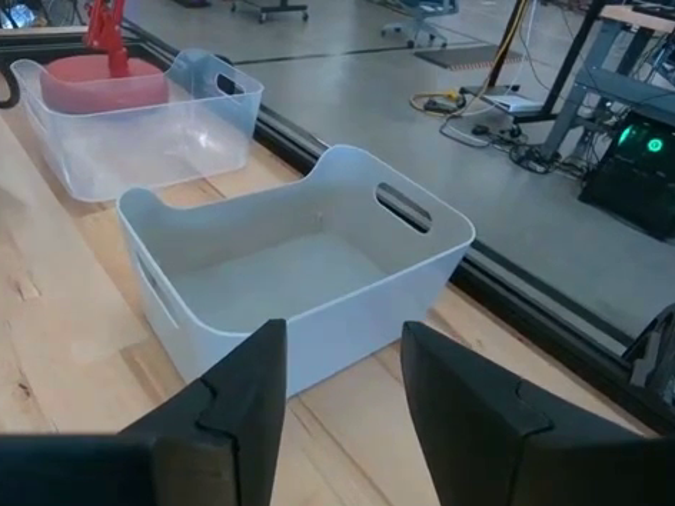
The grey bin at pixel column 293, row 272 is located 25.5 centimeters from the end effector's fingertips.
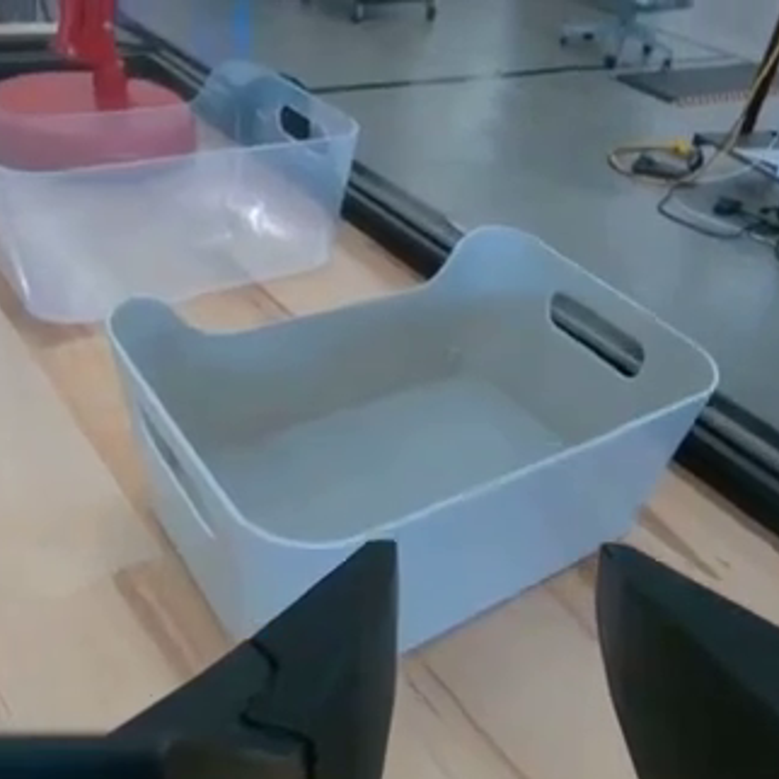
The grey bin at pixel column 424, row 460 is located 24.4 centimeters from the end effector's fingertips.
